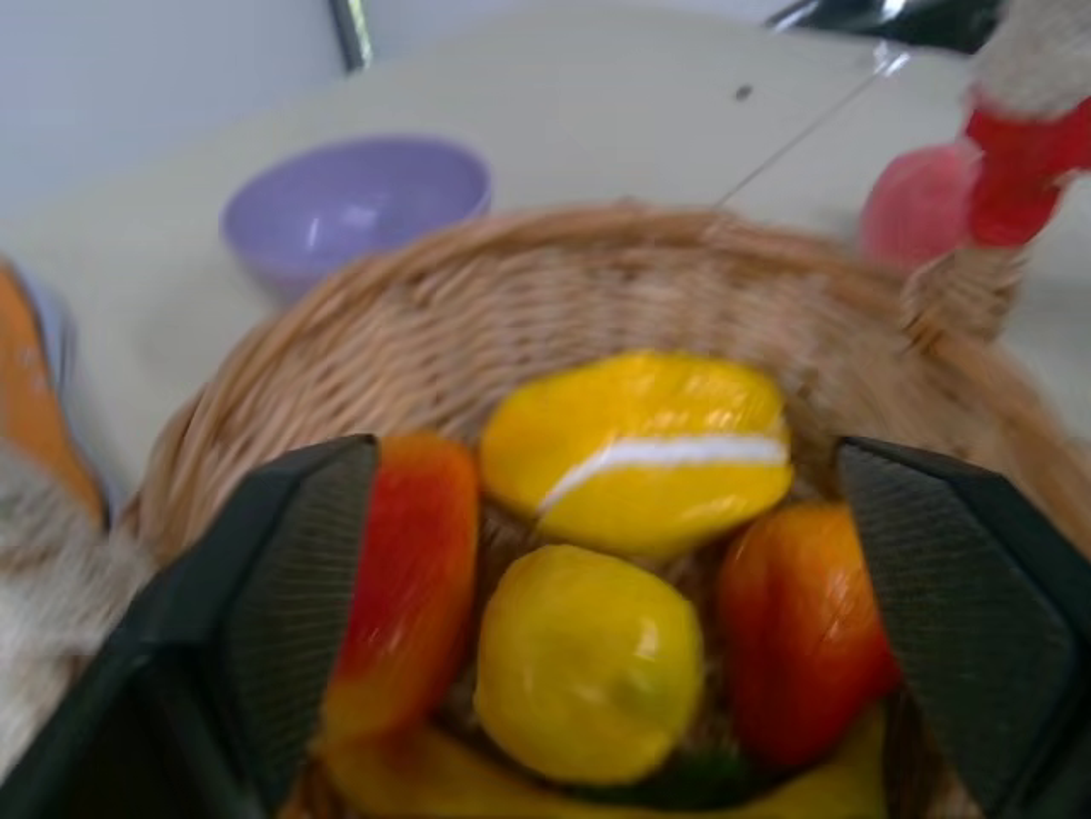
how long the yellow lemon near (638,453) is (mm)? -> approximately 92 mm
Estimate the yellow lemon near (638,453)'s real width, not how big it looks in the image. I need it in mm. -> approximately 59 mm
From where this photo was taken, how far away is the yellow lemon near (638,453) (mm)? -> approximately 194 mm
